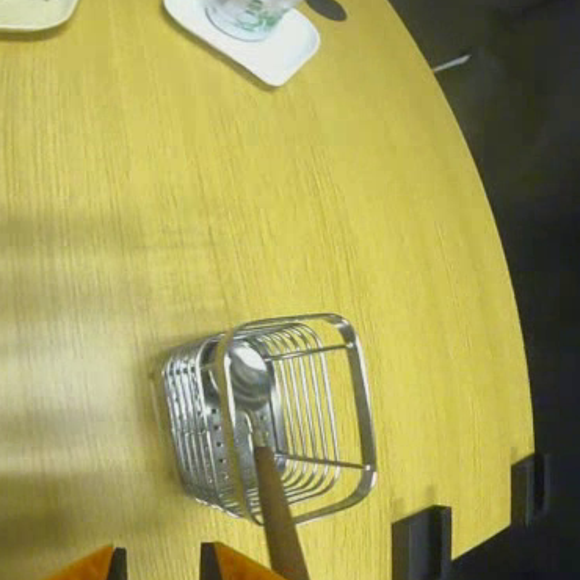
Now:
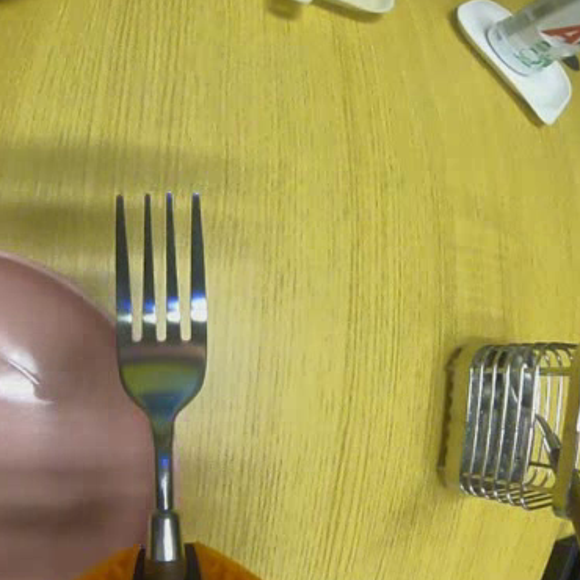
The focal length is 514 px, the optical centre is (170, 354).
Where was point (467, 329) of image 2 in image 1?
[174, 330]
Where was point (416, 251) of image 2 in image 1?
[92, 265]
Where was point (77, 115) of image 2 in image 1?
out of view
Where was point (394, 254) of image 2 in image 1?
[64, 275]
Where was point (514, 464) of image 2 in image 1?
[236, 467]
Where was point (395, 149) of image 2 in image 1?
[62, 166]
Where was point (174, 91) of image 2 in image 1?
out of view
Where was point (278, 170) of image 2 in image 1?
out of view
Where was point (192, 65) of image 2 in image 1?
out of view
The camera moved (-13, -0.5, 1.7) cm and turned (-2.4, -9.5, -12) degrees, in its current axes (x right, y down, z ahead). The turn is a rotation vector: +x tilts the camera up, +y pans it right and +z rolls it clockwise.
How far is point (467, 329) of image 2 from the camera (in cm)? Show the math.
Match in image 1: (174, 330)
Lens distortion: too large to triangulate
Estimated depth ≈ 28.7 cm
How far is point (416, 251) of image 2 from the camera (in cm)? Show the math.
Match in image 1: (92, 265)
Lens distortion: too large to triangulate
Estimated depth ≈ 27.9 cm
